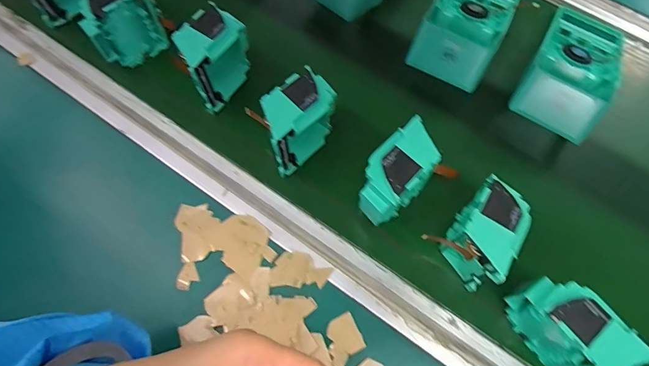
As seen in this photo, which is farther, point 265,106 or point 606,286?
point 606,286

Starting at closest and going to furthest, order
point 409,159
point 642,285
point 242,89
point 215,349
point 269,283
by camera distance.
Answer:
point 215,349 < point 409,159 < point 269,283 < point 242,89 < point 642,285

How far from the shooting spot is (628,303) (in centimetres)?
67.6

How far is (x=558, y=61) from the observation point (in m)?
0.405

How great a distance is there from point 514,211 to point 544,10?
308 mm

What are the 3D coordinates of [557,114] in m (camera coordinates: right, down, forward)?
(0.232, -0.068, 0.373)

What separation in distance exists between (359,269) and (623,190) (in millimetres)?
610

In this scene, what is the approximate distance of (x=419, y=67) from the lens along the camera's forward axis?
398 millimetres

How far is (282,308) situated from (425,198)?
19.8 cm

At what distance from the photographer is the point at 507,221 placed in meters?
0.287

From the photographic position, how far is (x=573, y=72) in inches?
15.77

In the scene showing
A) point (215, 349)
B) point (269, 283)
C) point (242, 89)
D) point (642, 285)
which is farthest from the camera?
point (642, 285)

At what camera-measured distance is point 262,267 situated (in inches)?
13.54

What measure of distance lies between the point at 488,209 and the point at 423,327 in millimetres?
114

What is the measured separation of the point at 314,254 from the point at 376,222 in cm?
6.3

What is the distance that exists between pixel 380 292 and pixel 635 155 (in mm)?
598

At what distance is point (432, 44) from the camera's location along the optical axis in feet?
1.266

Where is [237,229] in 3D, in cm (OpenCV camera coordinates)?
(-7.7, 4.1, 35.6)

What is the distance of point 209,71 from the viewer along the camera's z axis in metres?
0.368

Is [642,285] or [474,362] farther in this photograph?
[642,285]

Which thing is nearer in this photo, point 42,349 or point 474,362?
point 42,349

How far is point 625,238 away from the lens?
68.6 cm

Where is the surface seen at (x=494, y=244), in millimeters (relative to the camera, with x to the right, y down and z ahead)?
(125, 45, 281)
